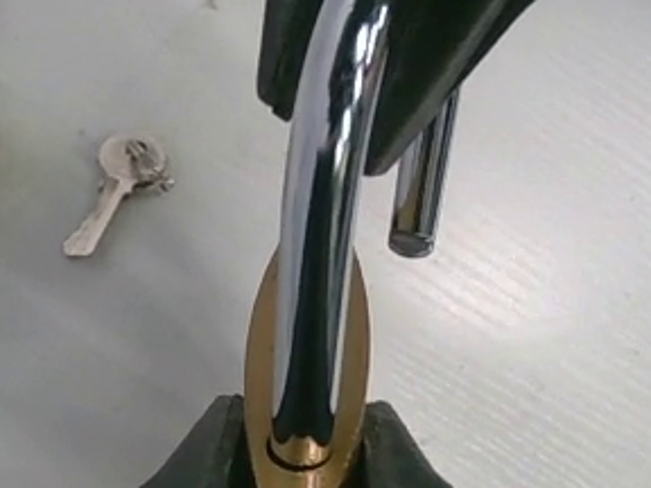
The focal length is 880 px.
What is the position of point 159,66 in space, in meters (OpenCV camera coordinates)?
(-0.041, -0.044, 0.222)

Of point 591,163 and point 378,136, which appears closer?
point 378,136

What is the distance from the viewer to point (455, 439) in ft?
0.646

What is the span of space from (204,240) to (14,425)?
0.193 ft

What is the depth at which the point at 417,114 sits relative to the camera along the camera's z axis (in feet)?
0.339

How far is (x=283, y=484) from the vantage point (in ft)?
0.330

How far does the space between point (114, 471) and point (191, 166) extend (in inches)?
2.92

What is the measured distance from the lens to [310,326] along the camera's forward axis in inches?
3.81

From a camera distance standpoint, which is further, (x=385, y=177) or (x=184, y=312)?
(x=385, y=177)

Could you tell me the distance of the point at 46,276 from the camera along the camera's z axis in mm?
194

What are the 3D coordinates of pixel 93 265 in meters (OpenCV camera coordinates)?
(-0.052, 0.005, 0.197)

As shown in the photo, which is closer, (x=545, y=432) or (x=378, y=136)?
(x=378, y=136)

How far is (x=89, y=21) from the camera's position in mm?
224

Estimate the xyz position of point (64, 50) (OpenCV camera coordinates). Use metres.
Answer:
(-0.064, -0.047, 0.219)

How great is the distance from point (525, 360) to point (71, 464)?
4.18 inches

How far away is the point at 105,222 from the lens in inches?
7.84

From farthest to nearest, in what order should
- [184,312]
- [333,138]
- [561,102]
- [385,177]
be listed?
1. [561,102]
2. [385,177]
3. [184,312]
4. [333,138]

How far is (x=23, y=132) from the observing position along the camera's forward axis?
207mm

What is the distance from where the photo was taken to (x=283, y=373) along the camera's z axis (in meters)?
0.100

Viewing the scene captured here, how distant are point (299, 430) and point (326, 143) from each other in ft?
0.109

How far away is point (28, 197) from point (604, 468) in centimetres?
14.7

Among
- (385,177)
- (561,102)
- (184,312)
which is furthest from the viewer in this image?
(561,102)

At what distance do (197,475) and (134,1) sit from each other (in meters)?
0.157
